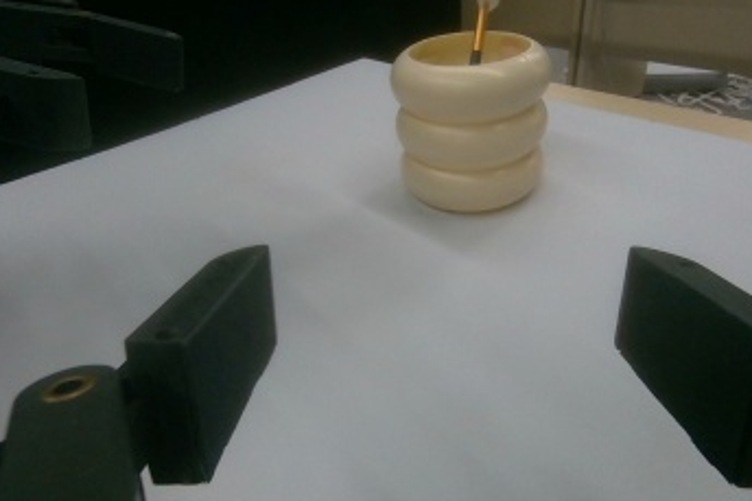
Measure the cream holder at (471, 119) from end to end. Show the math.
Actual span ≈ 13.0 cm
Opposite edges: (471, 33), (471, 211)
Apparent span = 211 − 33 = 178 px
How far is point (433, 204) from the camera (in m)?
0.330
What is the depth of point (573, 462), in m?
0.184
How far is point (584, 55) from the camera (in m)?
1.568
